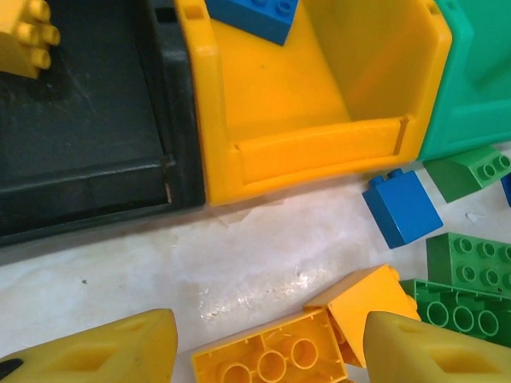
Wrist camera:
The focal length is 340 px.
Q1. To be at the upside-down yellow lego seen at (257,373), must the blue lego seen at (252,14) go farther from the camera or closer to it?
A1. closer

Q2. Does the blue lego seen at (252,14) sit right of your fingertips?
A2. no

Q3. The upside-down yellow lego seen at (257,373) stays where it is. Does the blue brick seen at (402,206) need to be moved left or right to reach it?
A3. left

